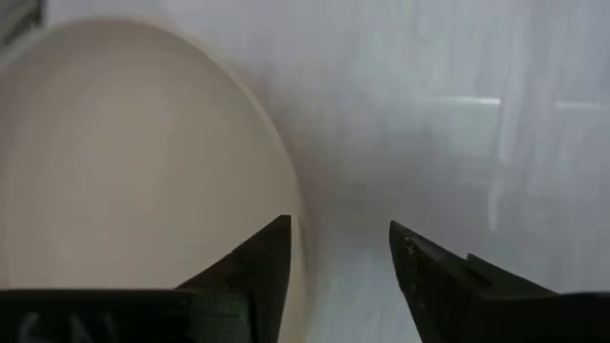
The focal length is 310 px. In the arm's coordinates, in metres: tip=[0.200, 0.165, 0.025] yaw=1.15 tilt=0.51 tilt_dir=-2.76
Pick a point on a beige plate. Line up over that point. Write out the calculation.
Beige plate: at (134, 162)
Where the gripper would land: (358, 212)
Offset right in the picture ≈ -0.134 m
Offset up in the picture ≈ 0.023 m
Picture right, in the arm's axes = (cos(yaw), sin(yaw)) = (cos(1.15), sin(1.15)) = (0.408, 0.913)
Picture up, in the arm's axes = (-sin(yaw), cos(yaw)) = (-0.913, 0.408)
Move = offset right · picture right + offset up · picture up = -0.134 · (0.408, 0.913) + 0.023 · (-0.913, 0.408) = (-0.076, -0.113) m
Target = tip + move = (0.200, 0.165) + (-0.076, -0.113) = (0.124, 0.052) m
Distance to move = √((-0.076)² + (-0.113)²) = 0.136 m
Lined up to begin with (within 0.02 m)? 0.136 ≥ 0.02, so no
